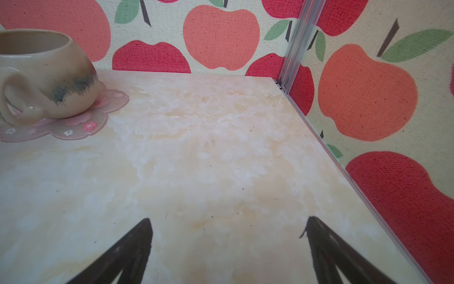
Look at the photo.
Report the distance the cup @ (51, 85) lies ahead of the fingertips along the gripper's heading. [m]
I'd say 0.132 meters.
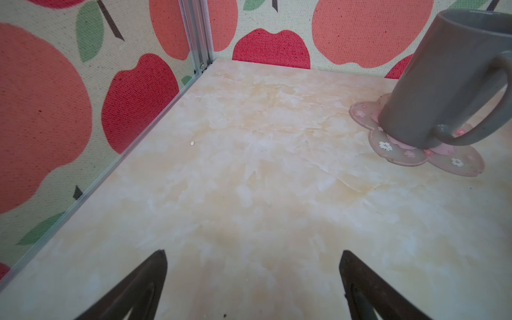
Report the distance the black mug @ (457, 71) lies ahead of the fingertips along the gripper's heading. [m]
I'd say 0.117 meters.
